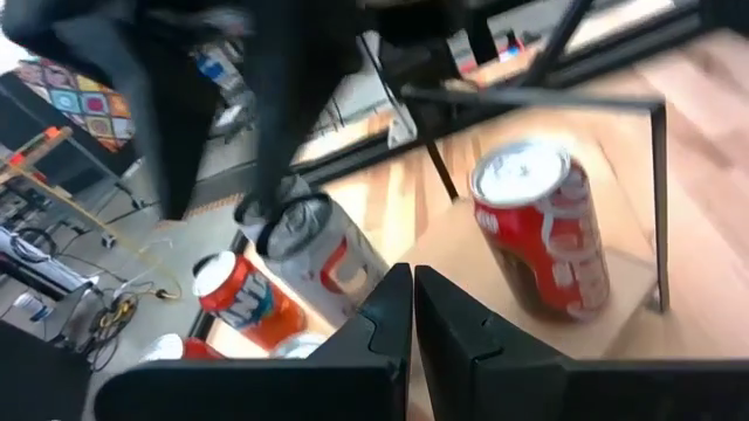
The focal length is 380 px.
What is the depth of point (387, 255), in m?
0.464
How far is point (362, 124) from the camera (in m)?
0.735
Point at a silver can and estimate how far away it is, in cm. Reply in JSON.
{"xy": [313, 247], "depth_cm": 20.8}
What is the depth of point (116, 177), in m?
4.063
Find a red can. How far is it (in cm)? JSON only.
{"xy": [170, 346], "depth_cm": 25.7}
